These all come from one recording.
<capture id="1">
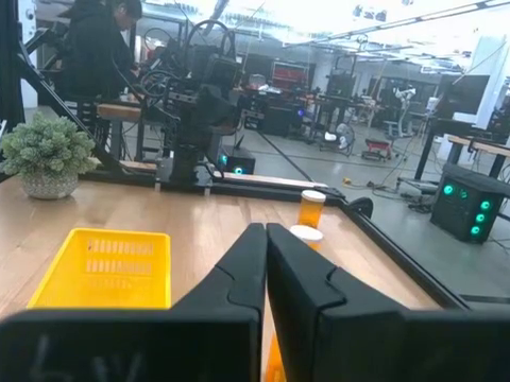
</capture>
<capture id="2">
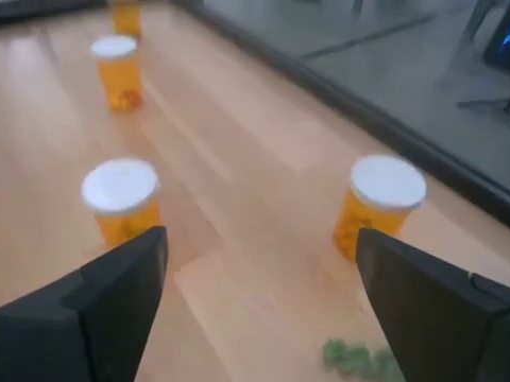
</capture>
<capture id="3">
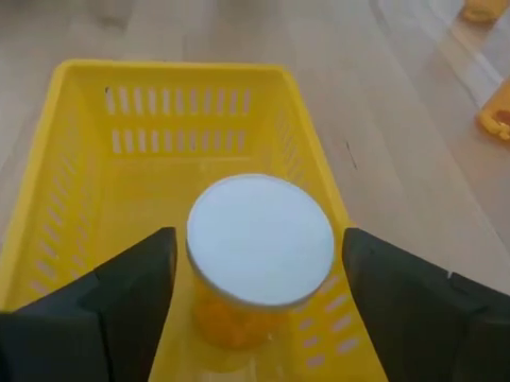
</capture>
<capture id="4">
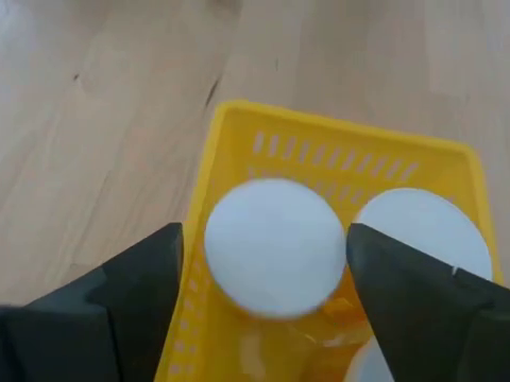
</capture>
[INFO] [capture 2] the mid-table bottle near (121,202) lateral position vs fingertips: Left by 7 cm.
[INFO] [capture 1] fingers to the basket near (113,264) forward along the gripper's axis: 26 cm.
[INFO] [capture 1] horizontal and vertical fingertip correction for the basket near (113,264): Left by 15 cm, down by 17 cm.
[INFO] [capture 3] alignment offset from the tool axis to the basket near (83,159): Left by 8 cm, up by 1 cm.
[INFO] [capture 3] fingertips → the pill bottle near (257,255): 1 cm.
